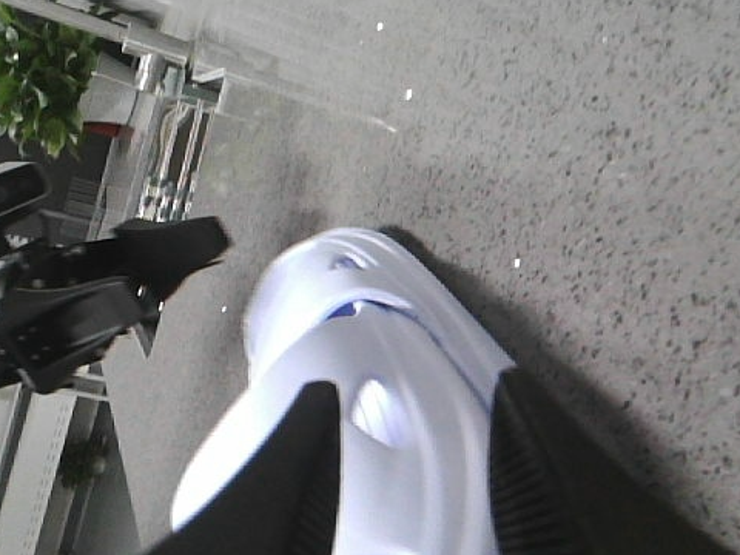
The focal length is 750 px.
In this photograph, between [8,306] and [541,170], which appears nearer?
[541,170]

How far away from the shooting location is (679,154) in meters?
0.215

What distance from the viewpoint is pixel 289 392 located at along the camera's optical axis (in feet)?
0.745

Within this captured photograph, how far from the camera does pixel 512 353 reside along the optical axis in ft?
0.879

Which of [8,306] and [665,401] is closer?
[665,401]

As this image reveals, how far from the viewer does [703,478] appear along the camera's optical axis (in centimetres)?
18.8

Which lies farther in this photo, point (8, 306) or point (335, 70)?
point (335, 70)

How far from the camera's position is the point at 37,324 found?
0.380 m

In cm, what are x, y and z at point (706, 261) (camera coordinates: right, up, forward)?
(9.0, 0.4, 19.9)

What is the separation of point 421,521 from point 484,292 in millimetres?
126

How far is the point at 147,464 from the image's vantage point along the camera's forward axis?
0.751 metres

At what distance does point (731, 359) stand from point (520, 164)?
0.124m

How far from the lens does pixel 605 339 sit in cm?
22.8

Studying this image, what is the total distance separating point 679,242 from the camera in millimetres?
209

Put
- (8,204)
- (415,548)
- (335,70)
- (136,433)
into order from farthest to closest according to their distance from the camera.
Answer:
(136,433) > (335,70) > (8,204) > (415,548)

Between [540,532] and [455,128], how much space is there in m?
0.275

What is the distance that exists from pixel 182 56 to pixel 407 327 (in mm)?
947

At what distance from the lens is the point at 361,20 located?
48.8cm

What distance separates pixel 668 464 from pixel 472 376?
6.0cm

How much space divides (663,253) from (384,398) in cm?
9.0

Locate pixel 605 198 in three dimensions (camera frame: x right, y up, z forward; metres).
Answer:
(0.076, 0.026, 0.240)

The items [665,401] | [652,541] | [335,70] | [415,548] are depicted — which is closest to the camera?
[652,541]

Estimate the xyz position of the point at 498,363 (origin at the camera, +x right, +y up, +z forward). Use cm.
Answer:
(4.1, -2.7, 24.1)
